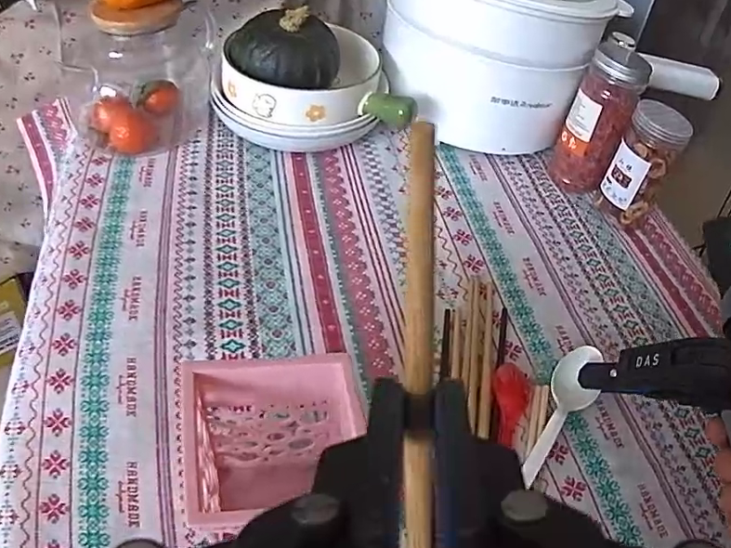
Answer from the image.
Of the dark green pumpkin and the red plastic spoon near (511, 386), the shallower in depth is the red plastic spoon.
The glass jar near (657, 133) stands 116 mm high.
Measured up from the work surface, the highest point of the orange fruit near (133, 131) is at 32 mm.
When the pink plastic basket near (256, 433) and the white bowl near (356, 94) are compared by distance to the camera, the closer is the pink plastic basket.
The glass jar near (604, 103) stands 145 mm high.
